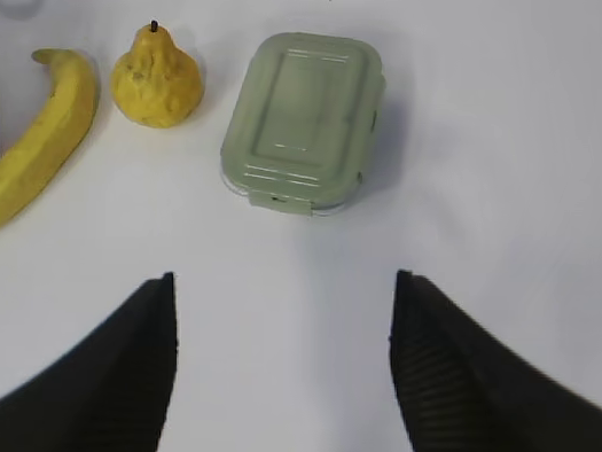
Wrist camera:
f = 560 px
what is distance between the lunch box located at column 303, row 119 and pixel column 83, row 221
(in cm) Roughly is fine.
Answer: 20 centimetres or so.
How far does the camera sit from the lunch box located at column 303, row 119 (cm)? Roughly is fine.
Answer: Maybe 40 centimetres.
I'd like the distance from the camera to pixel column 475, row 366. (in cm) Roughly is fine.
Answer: About 8 centimetres from the camera.
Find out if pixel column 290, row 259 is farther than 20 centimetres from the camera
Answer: yep
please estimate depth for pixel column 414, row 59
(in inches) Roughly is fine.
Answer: 19 inches or so.
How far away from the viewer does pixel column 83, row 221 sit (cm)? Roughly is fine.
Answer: It's roughly 46 centimetres from the lens.
